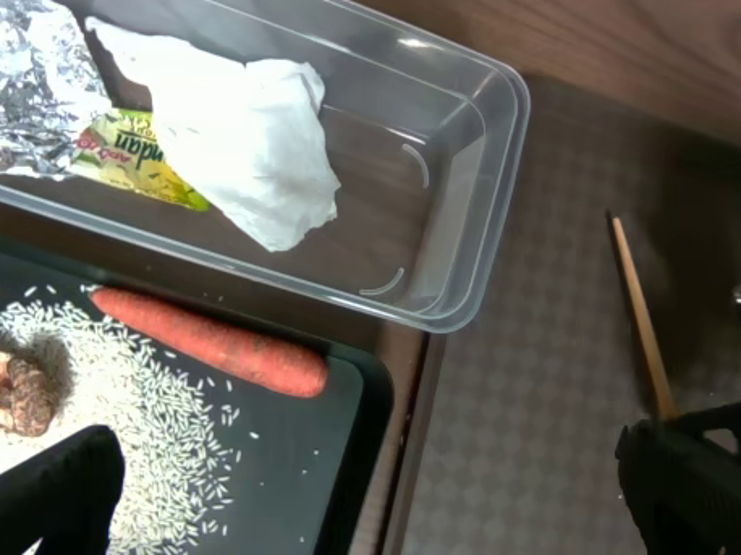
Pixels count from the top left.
Put a dot at the midpoint of the foil wrapper and the carrot: is the carrot to the dot's right or left?
=> right
If the arm must approach the yellow-green packet @ <118, 159> from the side without crossing over the carrot in the image, should it come from the left or right?
=> left
If the items were listed from top to bottom as they appear in the image, would the carrot come before the yellow-green packet @ <118, 159>?
=> no
Sweeping a vertical line from the image's left edge toward its right, would it reach the white tissue before the foil wrapper?
=> no
In top-left-origin pixel coordinates, would checking whether the y of the carrot is below the y of the yellow-green packet @ <118, 159> numerically return true?
=> no
If the white tissue is nudged a bit to the right in the camera view, does the horizontal gap between it and the yellow-green packet @ <118, 159> shrink?
=> no
